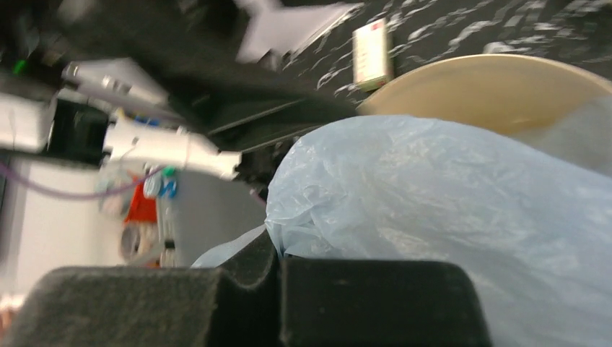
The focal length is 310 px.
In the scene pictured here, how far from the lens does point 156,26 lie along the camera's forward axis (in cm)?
11.3

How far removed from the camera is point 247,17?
0.20m

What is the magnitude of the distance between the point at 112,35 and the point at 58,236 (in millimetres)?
2466

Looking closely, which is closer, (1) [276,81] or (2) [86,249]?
(1) [276,81]

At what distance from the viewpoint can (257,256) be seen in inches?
3.36

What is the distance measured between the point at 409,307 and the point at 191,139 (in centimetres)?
49.9

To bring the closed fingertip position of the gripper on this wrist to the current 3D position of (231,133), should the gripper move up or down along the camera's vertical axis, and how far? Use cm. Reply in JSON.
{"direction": "up", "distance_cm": 4.1}

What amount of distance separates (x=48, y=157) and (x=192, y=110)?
14.49 inches

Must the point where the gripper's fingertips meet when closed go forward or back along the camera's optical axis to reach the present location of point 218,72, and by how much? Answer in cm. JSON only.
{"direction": "back", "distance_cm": 2.3}

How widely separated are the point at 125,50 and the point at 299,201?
8.4 centimetres

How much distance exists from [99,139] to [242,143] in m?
0.35

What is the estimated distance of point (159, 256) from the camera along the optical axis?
2.996 ft

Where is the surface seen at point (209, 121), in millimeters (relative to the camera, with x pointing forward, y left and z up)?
(156, 48, 28)

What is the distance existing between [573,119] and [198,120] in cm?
24.6

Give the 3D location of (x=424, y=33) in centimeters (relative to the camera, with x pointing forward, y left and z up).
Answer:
(51.8, -19.7, 23.8)

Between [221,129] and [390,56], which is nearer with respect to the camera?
[221,129]

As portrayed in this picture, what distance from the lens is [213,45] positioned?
0.13 metres

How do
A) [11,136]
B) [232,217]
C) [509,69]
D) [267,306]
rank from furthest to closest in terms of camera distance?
[232,217] > [11,136] > [509,69] > [267,306]

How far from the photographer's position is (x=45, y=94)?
22.8 centimetres

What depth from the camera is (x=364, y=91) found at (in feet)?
1.84

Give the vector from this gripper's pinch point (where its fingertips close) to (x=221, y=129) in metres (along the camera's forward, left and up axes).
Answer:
(0.012, 0.036, 0.042)

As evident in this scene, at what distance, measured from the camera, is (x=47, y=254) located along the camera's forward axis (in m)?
1.93

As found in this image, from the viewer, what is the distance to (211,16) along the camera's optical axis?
17.4 centimetres

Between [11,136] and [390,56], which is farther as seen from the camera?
[390,56]

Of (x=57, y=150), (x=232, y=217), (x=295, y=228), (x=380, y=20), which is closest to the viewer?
(x=295, y=228)

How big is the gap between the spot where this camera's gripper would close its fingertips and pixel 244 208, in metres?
0.59

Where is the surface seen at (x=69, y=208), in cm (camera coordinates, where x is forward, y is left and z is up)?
(206.0, 157.7, -21.1)
